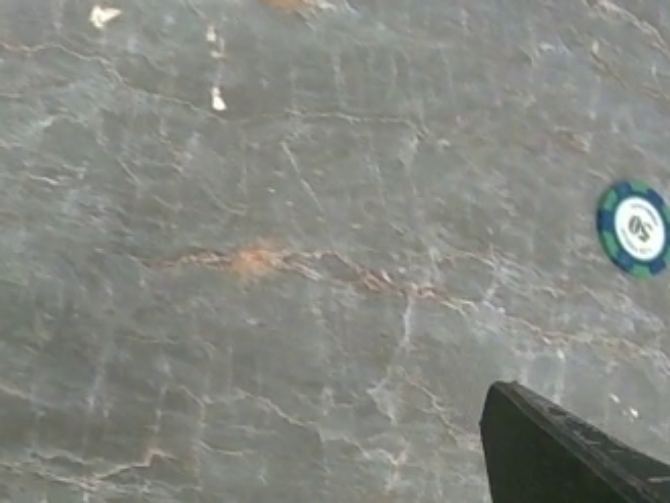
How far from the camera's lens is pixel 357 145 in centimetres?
32.6

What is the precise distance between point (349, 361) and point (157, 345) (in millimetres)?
68

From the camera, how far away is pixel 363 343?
1.014 feet

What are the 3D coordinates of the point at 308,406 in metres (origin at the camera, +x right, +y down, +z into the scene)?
(-0.009, 0.052, 0.294)

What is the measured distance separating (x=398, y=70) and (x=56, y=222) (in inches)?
5.72

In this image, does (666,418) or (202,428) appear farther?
(666,418)

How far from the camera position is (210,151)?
0.299 metres

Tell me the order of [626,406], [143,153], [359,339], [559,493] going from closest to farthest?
[559,493] → [143,153] → [359,339] → [626,406]

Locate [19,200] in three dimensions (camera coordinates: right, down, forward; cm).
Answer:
(-9.8, -1.6, 26.5)

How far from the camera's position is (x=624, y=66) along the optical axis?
0.399 metres

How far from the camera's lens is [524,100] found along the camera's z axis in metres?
0.368

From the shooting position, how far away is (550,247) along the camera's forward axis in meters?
0.358

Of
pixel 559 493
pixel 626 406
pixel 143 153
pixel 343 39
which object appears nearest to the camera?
pixel 559 493

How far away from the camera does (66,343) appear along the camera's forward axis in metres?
0.261

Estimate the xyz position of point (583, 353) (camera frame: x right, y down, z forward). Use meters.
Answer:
(0.095, 0.040, 0.353)

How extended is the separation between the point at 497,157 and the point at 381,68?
0.058m

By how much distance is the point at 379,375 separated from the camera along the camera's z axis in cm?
30.9

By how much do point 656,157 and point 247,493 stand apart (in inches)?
9.22

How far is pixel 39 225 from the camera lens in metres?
0.266

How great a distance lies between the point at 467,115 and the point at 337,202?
0.071 meters

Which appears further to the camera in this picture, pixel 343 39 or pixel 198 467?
pixel 343 39

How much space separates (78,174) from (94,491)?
99 millimetres
